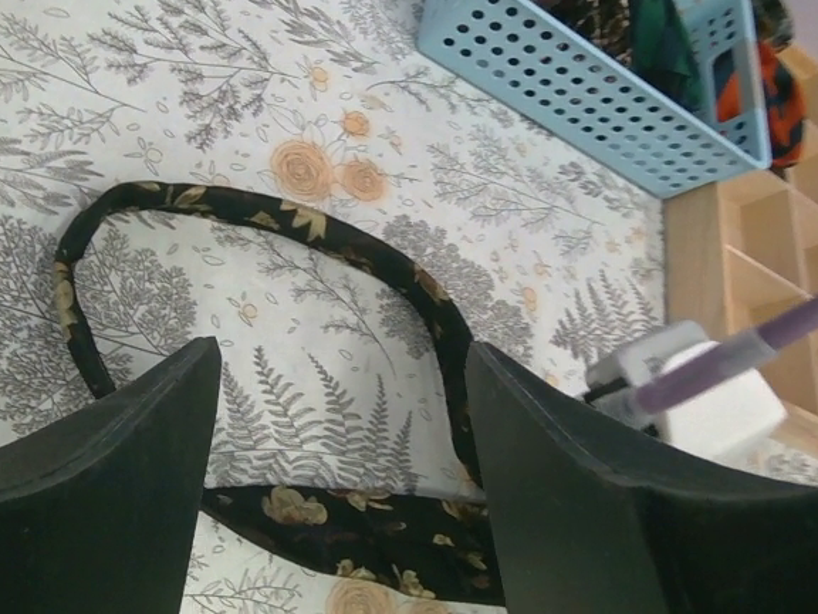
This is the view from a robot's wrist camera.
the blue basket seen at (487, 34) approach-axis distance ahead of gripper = 30.4 centimetres
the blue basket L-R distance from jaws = right by 9.0 centimetres
